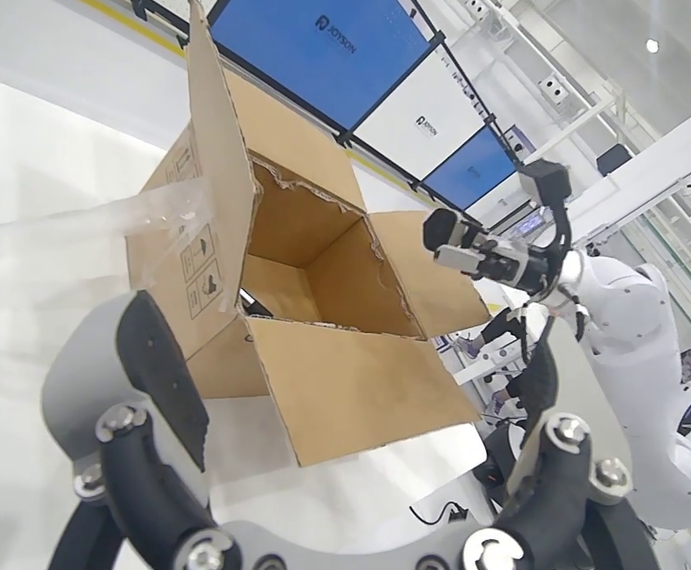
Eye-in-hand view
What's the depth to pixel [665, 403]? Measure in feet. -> 1.5 feet or so.
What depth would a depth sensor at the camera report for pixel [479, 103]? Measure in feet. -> Approximately 12.1 feet.
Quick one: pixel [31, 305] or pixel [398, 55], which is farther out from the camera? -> I'd go with pixel [398, 55].
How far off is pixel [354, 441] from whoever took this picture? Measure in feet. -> Depth: 0.9 feet.
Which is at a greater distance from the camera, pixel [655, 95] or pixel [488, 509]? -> Pixel [655, 95] is deeper.
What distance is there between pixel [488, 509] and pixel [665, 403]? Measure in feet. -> Roughly 5.5 feet.
